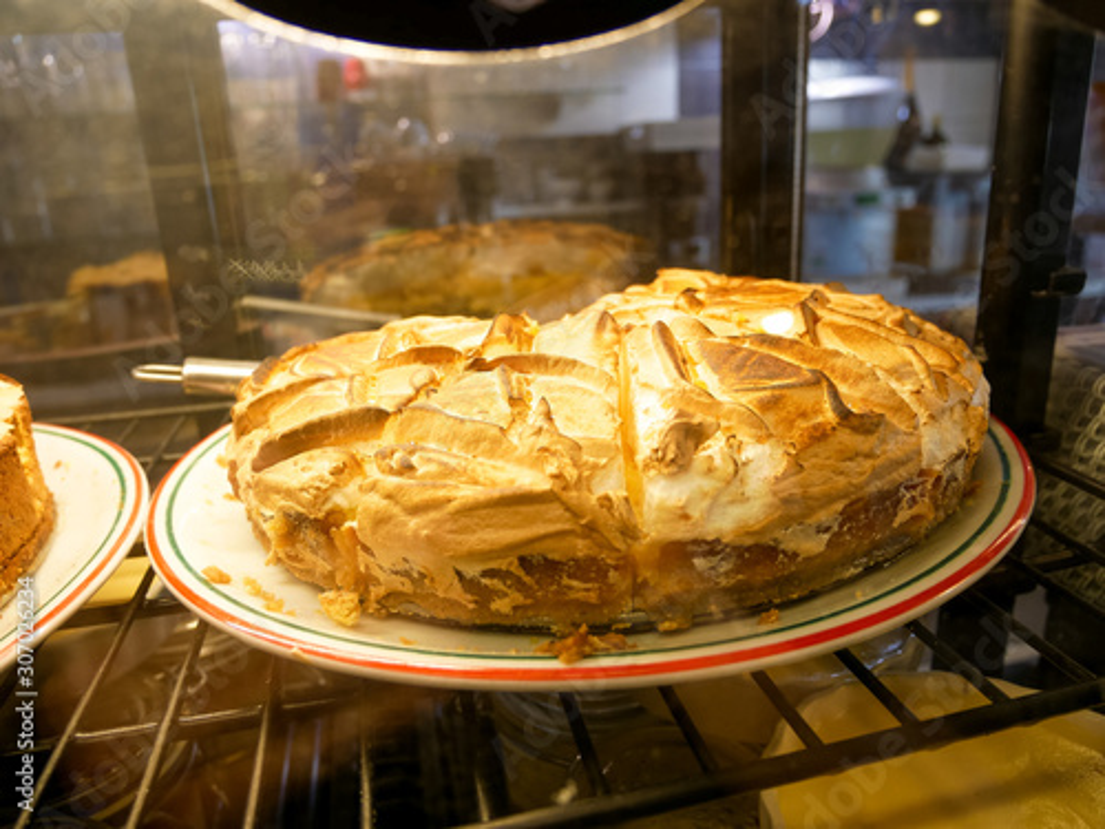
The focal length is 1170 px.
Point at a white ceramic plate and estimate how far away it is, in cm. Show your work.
Location: (511, 655)
Endpoints: (180, 595), (1022, 529)
Size in the image = sqrt((1022 - 180)**2 + (595 - 529)**2) = 845 px
True size ~ 28.8 cm
Depth = focal length * true size / size in the image = 1170 * 28.8 / 845 = 39.9 cm
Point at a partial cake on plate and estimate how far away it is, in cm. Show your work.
Location: (606, 456)
Endpoints: (235, 489), (984, 423)
Size in the image = sqrt((984 - 235)**2 + (489 - 423)**2) = 752 px
True size ~ 26.2 cm
Depth = focal length * true size / size in the image = 1170 * 26.2 / 752 = 40.8 cm
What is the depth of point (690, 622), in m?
0.394
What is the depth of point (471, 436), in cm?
40.0
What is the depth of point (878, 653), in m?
0.499
